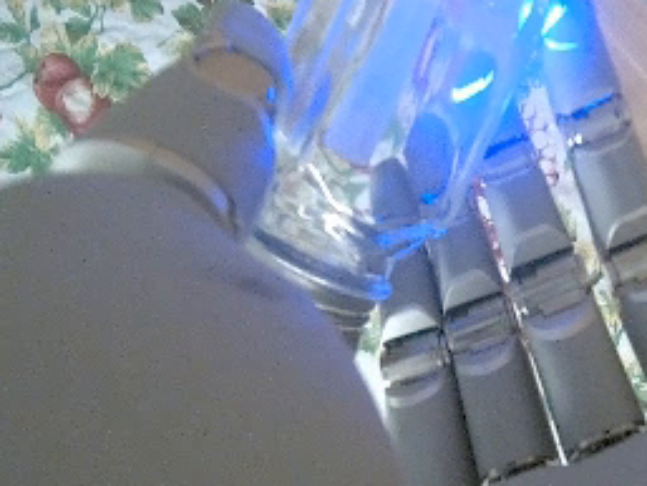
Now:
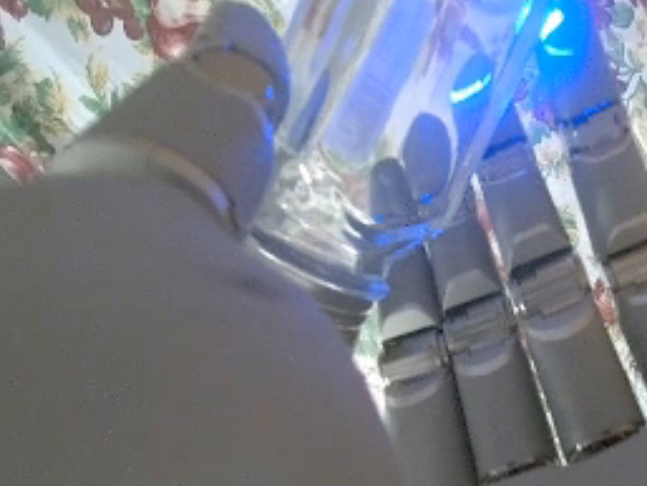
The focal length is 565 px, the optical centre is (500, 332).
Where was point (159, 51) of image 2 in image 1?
hidden
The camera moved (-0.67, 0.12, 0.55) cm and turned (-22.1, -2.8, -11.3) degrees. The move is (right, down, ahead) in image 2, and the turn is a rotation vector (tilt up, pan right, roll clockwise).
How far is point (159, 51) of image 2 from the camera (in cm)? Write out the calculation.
Match in image 1: hidden, so can't triangulate
Estimated depth: about 61.3 cm
